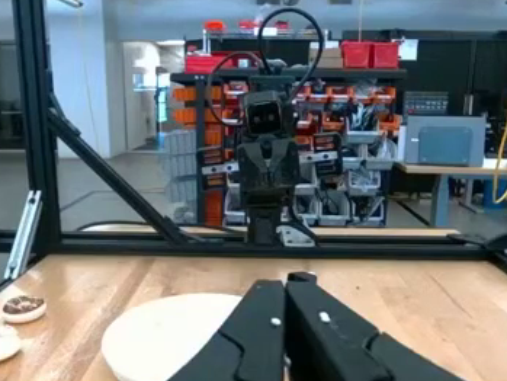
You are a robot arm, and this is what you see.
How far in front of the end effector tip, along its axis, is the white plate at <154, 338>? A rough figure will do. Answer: Roughly 12 inches ahead of the tips.
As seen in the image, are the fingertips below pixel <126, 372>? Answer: No.
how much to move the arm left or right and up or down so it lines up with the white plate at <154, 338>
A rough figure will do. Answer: 4 inches to the left and 9 inches down should do it.
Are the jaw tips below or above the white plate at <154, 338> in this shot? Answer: In the shot, the jaw tips are above the white plate at <154, 338>.
